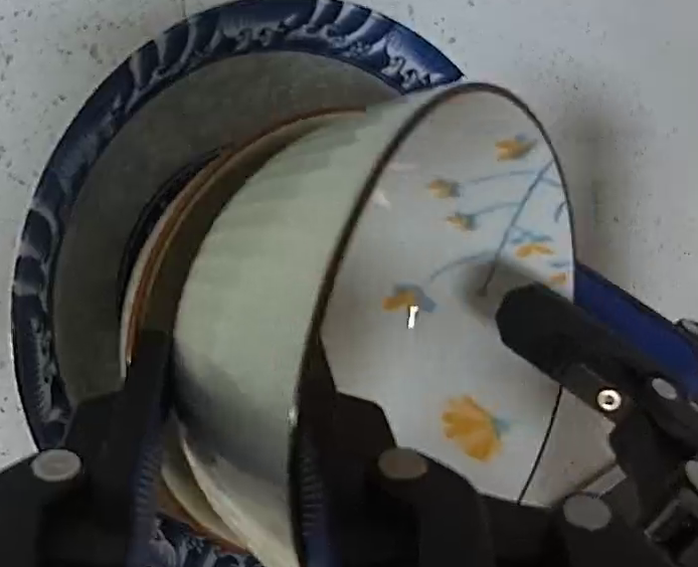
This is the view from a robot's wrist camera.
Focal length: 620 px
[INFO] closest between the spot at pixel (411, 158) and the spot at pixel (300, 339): The spot at pixel (300, 339)
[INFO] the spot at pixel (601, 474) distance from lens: 36.1 cm
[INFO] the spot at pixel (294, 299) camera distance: 9.0 cm
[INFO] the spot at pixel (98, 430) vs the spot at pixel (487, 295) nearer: The spot at pixel (98, 430)
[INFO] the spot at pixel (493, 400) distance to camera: 15.7 cm
